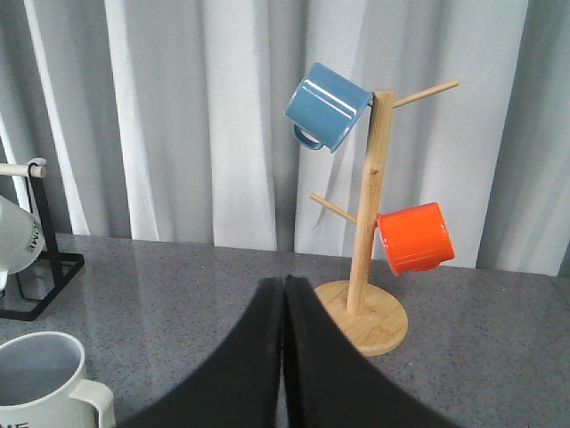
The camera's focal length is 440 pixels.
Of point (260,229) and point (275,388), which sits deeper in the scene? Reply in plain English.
Point (260,229) is more distant.
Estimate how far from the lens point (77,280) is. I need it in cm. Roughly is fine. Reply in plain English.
Close to 62cm.
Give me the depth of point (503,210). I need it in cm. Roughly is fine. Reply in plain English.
64cm from the camera.
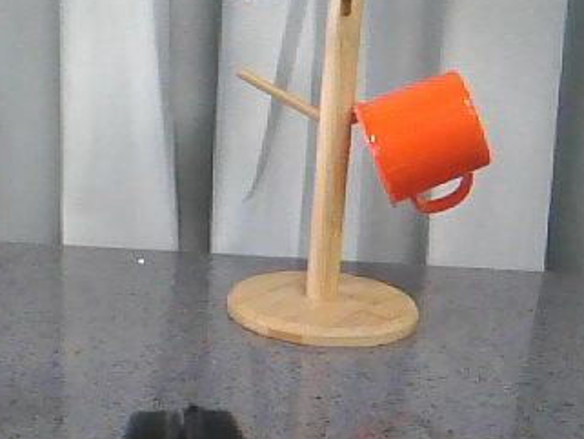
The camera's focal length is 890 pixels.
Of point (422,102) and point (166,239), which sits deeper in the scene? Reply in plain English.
Point (166,239) is more distant.
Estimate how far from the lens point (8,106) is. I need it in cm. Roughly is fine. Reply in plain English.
Close to 77cm.
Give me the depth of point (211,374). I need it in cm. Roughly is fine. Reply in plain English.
52cm from the camera.
